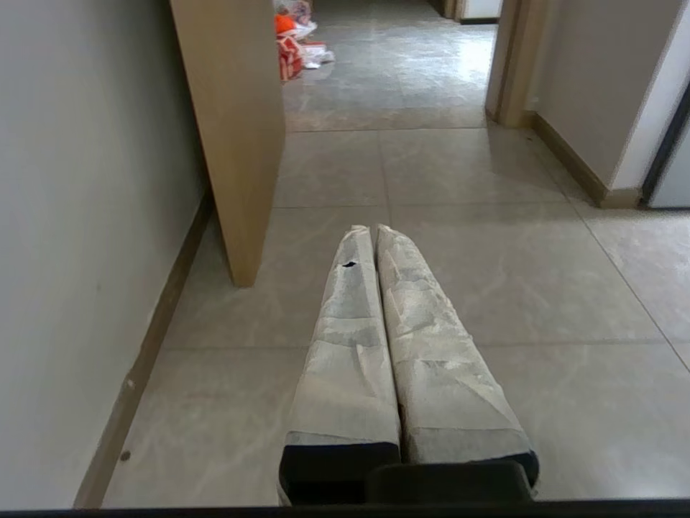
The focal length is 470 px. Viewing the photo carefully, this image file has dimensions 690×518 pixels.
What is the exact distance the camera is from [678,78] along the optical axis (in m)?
1.294

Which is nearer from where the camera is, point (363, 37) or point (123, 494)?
point (123, 494)

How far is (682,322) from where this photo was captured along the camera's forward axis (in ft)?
3.769

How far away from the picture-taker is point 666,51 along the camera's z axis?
125.3cm

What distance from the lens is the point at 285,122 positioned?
212.6cm

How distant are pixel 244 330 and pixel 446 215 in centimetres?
76.2

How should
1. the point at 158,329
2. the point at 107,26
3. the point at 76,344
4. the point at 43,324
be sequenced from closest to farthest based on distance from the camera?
the point at 43,324, the point at 76,344, the point at 107,26, the point at 158,329

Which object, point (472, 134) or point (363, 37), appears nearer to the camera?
point (472, 134)

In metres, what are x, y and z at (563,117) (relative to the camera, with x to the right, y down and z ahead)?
(0.820, -0.532, 1.790)

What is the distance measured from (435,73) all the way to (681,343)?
6.529ft

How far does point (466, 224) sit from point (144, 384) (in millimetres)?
1029

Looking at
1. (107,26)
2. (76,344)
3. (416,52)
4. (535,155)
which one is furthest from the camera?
(416,52)

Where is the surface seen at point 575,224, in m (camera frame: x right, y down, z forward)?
(0.719, -0.109, 1.483)

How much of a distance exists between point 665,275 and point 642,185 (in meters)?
0.357

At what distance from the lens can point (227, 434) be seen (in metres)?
0.924

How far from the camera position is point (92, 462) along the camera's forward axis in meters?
0.804

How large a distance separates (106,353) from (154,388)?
7.01 inches

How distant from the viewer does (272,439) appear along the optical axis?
91.4 cm

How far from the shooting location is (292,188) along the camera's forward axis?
168.1 cm

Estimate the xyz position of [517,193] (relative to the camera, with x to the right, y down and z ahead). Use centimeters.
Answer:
(59.0, -22.5, 162.9)

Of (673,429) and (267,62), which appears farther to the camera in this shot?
(267,62)

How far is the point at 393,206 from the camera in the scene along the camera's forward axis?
157.5 centimetres

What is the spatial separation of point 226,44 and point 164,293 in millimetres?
599
